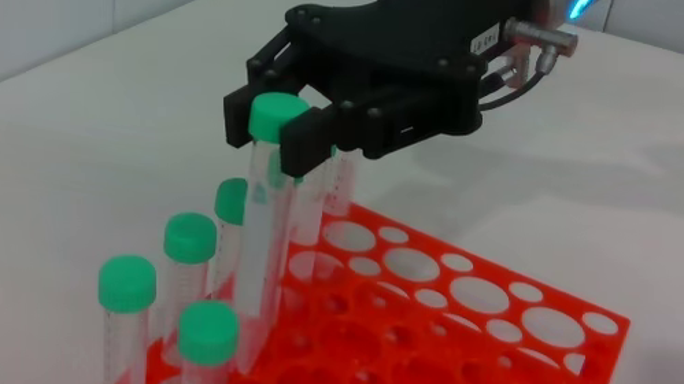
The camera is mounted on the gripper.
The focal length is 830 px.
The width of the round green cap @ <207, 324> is 20 mm.
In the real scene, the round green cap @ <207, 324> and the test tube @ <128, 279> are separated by 35 mm, point to point.
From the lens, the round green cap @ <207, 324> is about 287 mm away.
